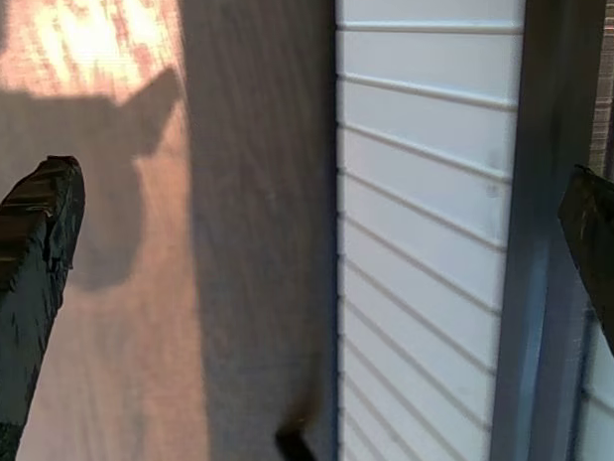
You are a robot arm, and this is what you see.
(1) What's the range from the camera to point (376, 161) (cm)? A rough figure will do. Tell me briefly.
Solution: Close to 25 cm.
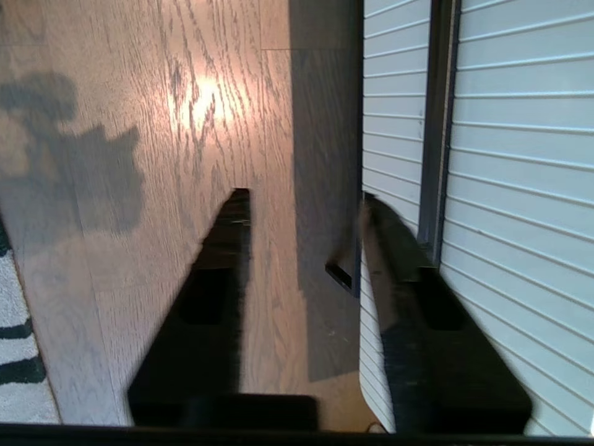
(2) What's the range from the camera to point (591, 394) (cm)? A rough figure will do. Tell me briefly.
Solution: Close to 27 cm.
